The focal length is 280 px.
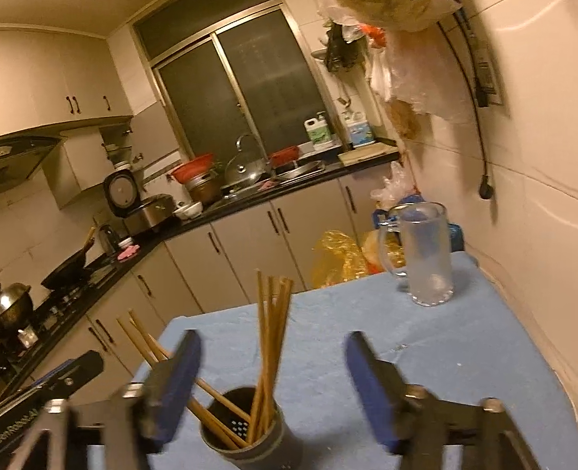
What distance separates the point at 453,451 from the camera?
18.1cm

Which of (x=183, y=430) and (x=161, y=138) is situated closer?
(x=183, y=430)

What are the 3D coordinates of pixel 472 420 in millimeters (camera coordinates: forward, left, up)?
(60, -60, -56)

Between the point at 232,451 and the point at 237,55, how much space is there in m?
2.14

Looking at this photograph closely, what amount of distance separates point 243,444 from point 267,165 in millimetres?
1774

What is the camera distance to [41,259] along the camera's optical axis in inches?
44.43

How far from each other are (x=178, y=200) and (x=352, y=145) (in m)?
1.33

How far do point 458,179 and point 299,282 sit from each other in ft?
3.60

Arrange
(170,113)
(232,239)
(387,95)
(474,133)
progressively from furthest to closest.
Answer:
1. (170,113)
2. (232,239)
3. (387,95)
4. (474,133)

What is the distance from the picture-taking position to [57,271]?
1016 millimetres

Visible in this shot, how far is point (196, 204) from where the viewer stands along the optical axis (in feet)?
5.10

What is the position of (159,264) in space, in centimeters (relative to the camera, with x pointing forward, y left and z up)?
(147.4, 74.0, -15.9)

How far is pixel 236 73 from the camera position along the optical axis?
1751 mm

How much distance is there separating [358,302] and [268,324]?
31.4 cm

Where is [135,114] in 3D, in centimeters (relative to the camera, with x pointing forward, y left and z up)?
(179.5, 116.2, 96.7)

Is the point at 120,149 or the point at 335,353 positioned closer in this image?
the point at 335,353

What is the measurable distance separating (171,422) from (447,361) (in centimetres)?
34.7

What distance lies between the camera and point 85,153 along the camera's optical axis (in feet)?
4.43

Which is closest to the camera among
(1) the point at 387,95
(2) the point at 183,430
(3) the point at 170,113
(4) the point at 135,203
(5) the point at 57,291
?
(2) the point at 183,430

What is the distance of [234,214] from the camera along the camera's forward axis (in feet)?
4.84

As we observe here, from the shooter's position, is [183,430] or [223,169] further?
[223,169]

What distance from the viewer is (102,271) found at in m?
1.27

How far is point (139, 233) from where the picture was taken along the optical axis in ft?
5.05
